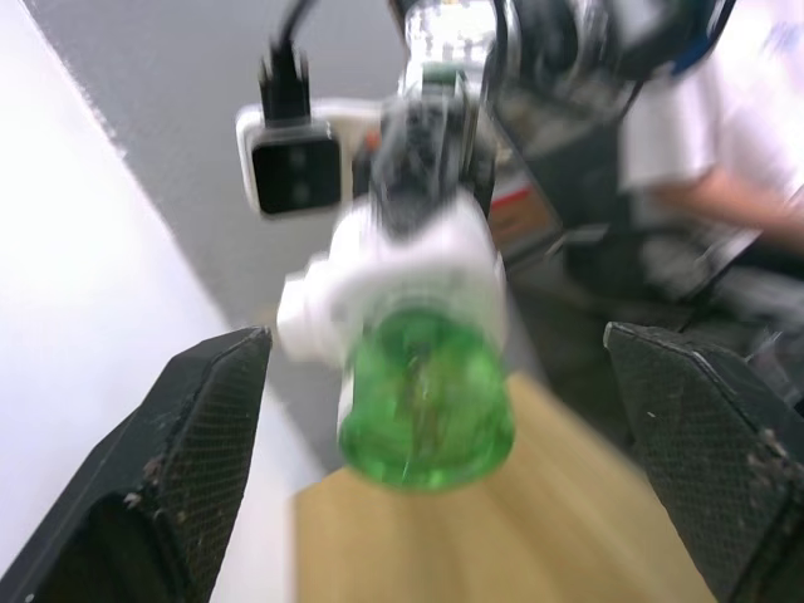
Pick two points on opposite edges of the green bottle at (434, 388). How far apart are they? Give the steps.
Real size ~ 4.3 cm
Endpoints: (416, 489), (447, 316)
Apparent size = sqrt((447 - 416)**2 + (489 - 316)**2) = 176 px
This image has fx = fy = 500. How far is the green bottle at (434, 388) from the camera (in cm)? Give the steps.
Depth = focal length * real size / apparent size = 500 * 4.3 / 176 = 12.2 cm
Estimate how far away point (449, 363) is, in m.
0.121
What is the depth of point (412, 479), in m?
0.119
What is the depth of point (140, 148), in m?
0.612
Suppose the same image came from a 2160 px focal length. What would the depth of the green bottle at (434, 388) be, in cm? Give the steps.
Depth = focal length * real size / apparent size = 2160 * 4.3 / 176 = 52.8 cm
